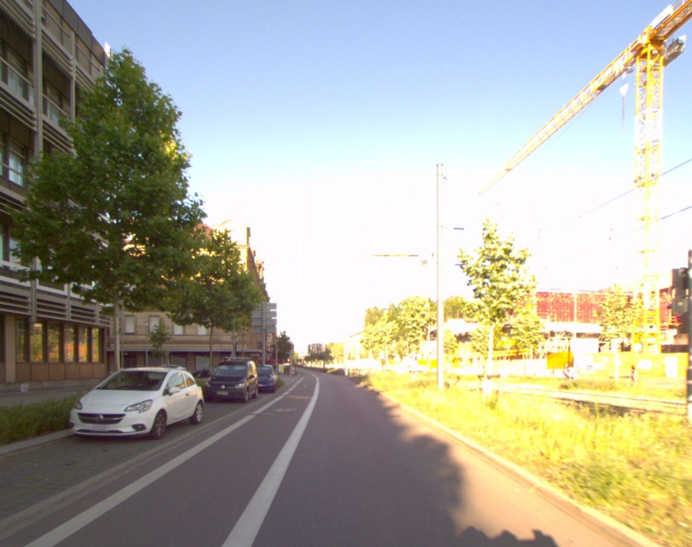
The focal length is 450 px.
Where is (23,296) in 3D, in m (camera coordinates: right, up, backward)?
(-13.86, -1.02, -19.21)

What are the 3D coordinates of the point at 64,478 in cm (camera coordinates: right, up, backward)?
(-415, -297, -604)

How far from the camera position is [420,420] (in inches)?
451

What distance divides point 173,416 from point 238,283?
15.2 m

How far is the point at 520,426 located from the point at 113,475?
793 cm

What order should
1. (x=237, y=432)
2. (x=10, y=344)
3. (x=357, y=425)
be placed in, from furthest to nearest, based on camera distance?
(x=10, y=344)
(x=357, y=425)
(x=237, y=432)

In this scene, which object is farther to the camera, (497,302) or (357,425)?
(497,302)

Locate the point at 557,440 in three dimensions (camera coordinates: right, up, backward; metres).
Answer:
(4.06, -3.18, -8.26)

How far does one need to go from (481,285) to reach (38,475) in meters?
11.9

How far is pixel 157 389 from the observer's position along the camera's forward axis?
11.1 m

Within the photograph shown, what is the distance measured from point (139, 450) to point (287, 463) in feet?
10.4

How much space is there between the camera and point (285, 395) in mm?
24187

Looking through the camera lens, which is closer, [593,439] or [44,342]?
[593,439]

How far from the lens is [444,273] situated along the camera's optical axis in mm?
19411

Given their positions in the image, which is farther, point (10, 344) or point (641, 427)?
point (10, 344)

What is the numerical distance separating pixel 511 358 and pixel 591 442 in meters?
59.0

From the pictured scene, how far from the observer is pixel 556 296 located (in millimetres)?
65246

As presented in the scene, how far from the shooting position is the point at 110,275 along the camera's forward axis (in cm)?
1349

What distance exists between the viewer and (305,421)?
1251cm

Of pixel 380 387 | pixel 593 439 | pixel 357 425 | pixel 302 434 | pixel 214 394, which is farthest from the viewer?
pixel 380 387

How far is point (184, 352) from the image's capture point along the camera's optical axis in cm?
5370

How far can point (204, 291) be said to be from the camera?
25506mm

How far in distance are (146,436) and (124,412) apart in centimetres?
61
